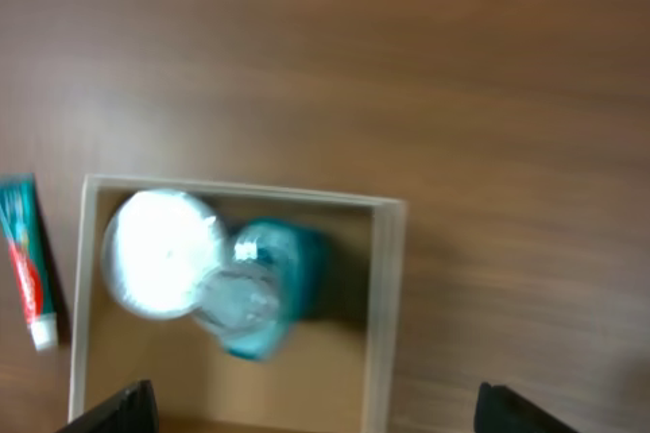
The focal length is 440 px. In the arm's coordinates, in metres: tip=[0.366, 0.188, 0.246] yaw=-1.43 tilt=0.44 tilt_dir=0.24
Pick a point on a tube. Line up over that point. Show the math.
Tube: at (12, 189)
Going straight down, the gripper lands at: (344, 287)
Error right in the picture ≈ -0.285 m
Error up in the picture ≈ 0.081 m
Picture right, in the arm's axes = (cos(yaw), sin(yaw)) = (cos(-1.43), sin(-1.43)) = (0.140, -0.990)
Picture up, in the arm's axes = (-sin(yaw), cos(yaw)) = (0.990, 0.140)
Move = error right · picture right + error up · picture up = -0.285 · (0.140, -0.990) + 0.081 · (0.990, 0.140) = (0.040, 0.293) m
Goal = tip + move = (0.366, 0.188) + (0.040, 0.293) = (0.406, 0.481) m
Length of the move = √(0.040² + 0.293²) = 0.296 m
Lined up before the move (within 0.02 m)? 0.296 ≥ 0.02, so no
